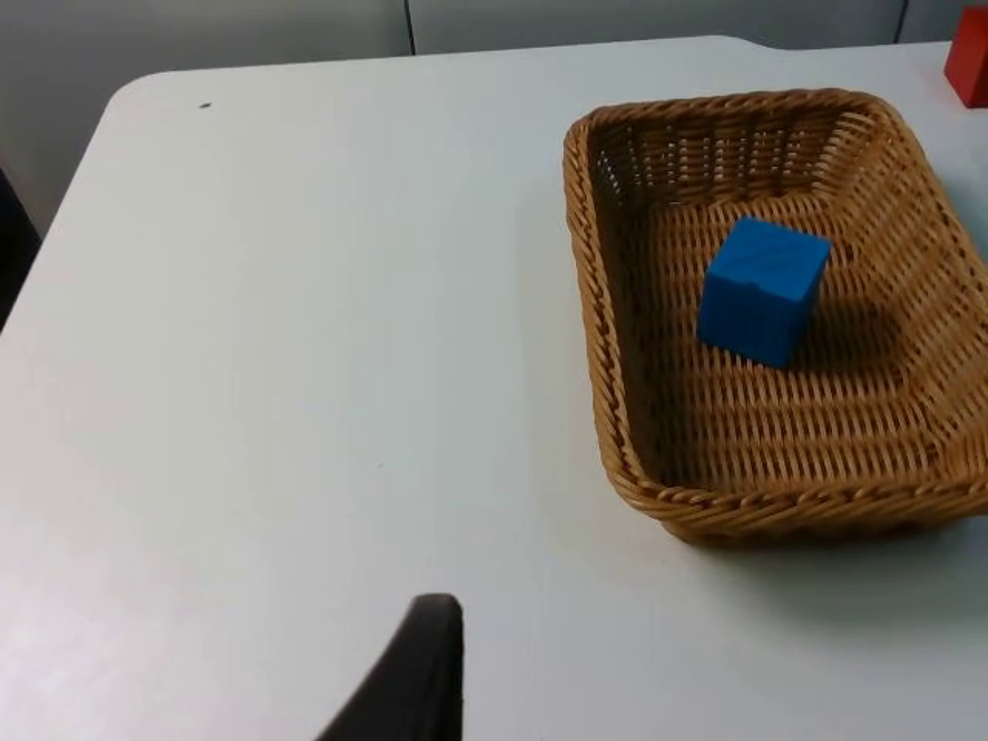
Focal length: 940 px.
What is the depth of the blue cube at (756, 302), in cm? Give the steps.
Actual size: about 7.1 cm
Endpoints: (741, 354), (779, 225)
Size in pixels = sqrt((779 - 741)^2 + (354 - 225)^2) = 134 px
Distance from the camera = focal length * actual size / size in pixels = 940 * 7.1 / 134 = 49.8 cm
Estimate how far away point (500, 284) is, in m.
0.59
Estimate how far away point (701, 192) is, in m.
0.61
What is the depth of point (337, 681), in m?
0.43
